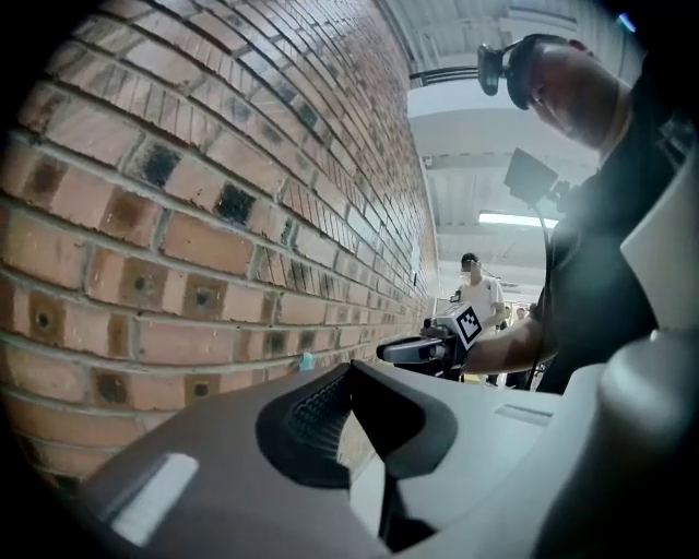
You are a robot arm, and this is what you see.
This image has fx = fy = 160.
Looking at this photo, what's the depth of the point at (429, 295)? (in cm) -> 234.6 cm
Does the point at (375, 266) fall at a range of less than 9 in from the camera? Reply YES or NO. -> NO
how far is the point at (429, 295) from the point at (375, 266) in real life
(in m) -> 2.153 m
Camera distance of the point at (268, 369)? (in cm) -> 23.1 cm
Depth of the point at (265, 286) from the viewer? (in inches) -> 8.9 in
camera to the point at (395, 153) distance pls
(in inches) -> 26.6 in
